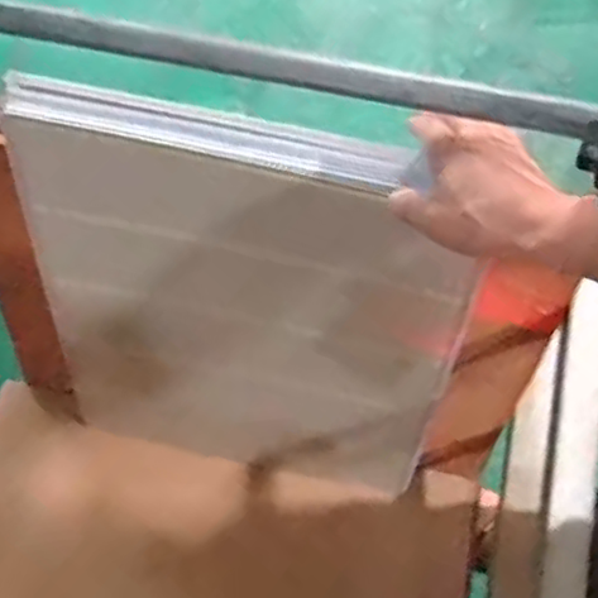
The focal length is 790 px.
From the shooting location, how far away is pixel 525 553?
31.95 inches

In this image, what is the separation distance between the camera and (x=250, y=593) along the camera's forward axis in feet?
3.150

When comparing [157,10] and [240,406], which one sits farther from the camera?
[157,10]

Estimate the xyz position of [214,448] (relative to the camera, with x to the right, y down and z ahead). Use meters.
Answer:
(-0.107, 0.189, 1.019)

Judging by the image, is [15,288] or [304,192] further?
[15,288]

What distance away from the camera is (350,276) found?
0.711 meters

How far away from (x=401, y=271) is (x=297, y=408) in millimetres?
303

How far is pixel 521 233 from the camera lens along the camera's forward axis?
0.495 metres

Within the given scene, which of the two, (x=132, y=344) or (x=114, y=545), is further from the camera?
(x=114, y=545)

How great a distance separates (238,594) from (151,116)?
59.3cm

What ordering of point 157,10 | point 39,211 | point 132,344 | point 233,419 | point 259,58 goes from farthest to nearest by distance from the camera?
point 157,10 → point 233,419 → point 132,344 → point 39,211 → point 259,58

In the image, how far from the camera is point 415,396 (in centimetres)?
84.6

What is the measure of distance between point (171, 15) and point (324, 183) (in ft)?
3.446

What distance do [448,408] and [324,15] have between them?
921mm

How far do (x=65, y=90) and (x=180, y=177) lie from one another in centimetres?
12.0

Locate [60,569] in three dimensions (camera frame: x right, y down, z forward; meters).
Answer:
(-0.281, 0.318, 0.961)

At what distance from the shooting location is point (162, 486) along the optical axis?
1.013 metres

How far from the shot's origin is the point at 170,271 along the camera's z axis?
0.766 m

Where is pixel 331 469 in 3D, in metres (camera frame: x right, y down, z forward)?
(0.042, 0.217, 1.018)

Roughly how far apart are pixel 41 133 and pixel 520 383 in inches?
21.54

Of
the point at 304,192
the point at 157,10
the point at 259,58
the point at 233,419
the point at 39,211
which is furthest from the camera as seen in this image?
the point at 157,10

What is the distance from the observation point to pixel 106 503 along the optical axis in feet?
3.273

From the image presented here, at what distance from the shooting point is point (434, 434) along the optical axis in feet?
3.161
